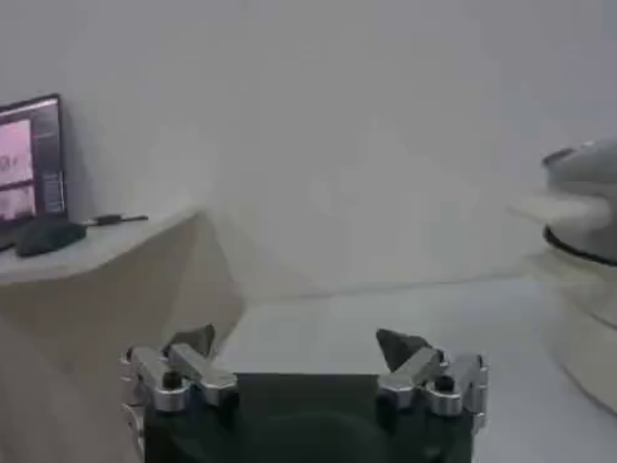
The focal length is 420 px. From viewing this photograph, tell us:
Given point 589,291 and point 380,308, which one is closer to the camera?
point 589,291

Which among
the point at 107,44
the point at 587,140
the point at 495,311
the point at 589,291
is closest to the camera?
the point at 589,291

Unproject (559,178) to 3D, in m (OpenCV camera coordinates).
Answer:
(0.224, -0.048, 0.387)

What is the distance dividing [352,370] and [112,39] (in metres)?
0.702

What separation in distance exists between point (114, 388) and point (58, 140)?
0.551 metres

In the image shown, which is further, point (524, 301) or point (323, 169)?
point (323, 169)

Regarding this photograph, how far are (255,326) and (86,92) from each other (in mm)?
548

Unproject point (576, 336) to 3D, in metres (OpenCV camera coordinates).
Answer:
(0.255, 0.100, 0.415)

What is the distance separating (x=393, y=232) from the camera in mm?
744

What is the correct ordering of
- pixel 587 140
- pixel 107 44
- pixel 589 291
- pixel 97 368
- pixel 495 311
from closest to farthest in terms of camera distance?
pixel 589 291 → pixel 495 311 → pixel 587 140 → pixel 107 44 → pixel 97 368

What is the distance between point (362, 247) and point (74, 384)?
736mm

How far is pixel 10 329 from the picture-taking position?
90.2cm

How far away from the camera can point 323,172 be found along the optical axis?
73.7 cm

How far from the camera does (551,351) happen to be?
0.500m

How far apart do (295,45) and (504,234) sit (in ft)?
1.547

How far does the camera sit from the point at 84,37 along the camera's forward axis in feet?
2.421

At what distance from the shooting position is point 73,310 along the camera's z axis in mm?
872

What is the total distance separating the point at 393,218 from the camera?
2.423 ft

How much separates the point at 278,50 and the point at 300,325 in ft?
1.511

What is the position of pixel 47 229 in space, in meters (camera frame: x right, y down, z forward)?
(-0.348, -0.003, 0.524)

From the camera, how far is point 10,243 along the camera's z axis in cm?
60.3

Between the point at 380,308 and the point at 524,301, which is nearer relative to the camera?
the point at 524,301

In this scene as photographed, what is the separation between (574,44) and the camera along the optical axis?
64.0cm
